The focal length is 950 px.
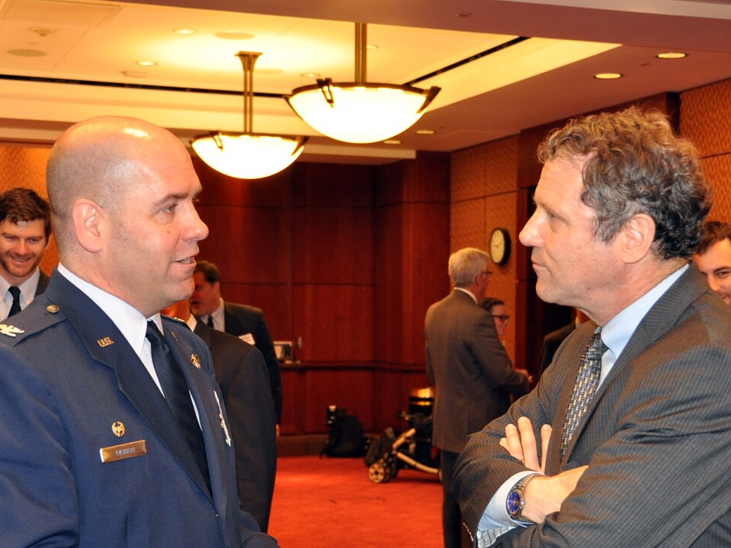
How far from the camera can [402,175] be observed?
427 inches

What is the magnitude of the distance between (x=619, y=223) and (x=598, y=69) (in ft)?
16.0

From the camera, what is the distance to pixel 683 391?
1.64m

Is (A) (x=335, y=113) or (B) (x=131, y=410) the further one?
(A) (x=335, y=113)

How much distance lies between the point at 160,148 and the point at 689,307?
3.50 feet

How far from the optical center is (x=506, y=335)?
966 centimetres

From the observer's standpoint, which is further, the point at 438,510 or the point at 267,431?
the point at 438,510

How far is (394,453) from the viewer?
9.33 m

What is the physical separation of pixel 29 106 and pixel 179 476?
7.62 metres

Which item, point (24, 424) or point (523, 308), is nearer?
point (24, 424)

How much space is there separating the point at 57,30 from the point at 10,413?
19.3 ft

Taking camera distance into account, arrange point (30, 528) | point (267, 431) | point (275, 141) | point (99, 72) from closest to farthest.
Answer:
point (30, 528)
point (267, 431)
point (275, 141)
point (99, 72)

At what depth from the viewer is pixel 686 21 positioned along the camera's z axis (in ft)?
15.6

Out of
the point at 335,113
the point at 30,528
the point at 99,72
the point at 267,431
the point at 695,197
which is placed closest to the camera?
the point at 30,528

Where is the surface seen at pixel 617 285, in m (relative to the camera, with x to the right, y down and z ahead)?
(0.51, 0.02, 1.90)

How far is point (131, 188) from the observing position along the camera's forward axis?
1.84m

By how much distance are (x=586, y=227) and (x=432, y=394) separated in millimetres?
7510

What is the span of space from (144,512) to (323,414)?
964cm

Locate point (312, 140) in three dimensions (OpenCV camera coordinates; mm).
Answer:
(-555, -1404, 10008)

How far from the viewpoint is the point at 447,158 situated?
35.5ft

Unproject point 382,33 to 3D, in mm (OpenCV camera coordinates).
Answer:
(118, -1705, 6761)

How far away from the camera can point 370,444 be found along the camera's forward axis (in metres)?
10.1

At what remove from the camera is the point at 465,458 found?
83.9 inches
